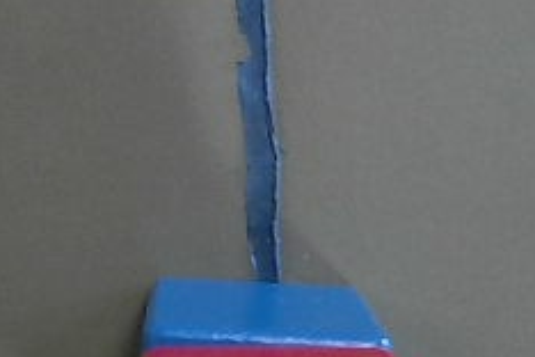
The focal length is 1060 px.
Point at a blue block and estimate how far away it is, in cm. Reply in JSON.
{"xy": [193, 312], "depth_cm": 22.7}
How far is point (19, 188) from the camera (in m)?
0.26
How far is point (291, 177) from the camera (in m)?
0.26
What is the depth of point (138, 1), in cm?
25.3
